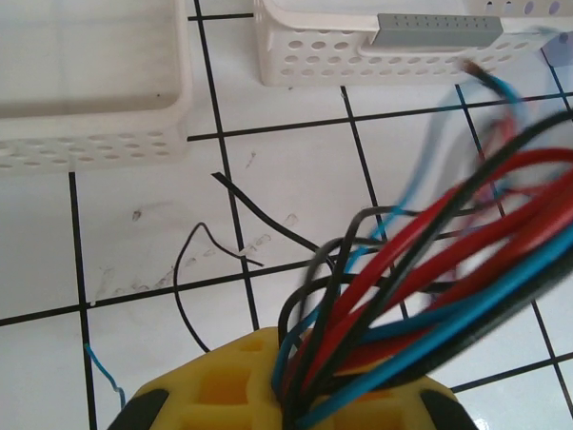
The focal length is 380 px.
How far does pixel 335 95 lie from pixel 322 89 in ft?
0.036

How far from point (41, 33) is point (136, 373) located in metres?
0.239

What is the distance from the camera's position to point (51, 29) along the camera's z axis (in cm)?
26.0

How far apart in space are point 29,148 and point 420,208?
0.816ft

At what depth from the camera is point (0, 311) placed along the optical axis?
215mm

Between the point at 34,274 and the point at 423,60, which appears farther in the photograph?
the point at 423,60

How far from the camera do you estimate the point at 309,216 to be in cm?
26.1

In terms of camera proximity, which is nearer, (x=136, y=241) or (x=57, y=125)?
(x=57, y=125)

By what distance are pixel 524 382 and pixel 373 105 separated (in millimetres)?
224

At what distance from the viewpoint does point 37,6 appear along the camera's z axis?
10.36 inches

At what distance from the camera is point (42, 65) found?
253 millimetres

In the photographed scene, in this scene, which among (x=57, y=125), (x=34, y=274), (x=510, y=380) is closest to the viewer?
(x=57, y=125)

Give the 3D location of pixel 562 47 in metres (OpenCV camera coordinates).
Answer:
(0.233, -0.142, 0.316)

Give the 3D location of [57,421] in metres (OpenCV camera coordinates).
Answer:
(-0.127, 0.115, 0.207)

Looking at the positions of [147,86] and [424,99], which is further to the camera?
[424,99]

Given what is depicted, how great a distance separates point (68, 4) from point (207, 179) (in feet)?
0.544

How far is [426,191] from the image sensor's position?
0.281 meters

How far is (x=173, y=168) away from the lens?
0.253 meters

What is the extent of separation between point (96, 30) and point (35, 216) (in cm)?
13.9

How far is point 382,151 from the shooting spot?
283mm

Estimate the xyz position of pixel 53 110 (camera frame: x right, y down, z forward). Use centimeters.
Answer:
(-15.5, -6.9, 24.7)

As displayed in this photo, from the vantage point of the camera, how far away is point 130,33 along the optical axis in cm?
27.0

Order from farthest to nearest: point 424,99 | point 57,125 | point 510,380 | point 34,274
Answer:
point 424,99
point 510,380
point 34,274
point 57,125
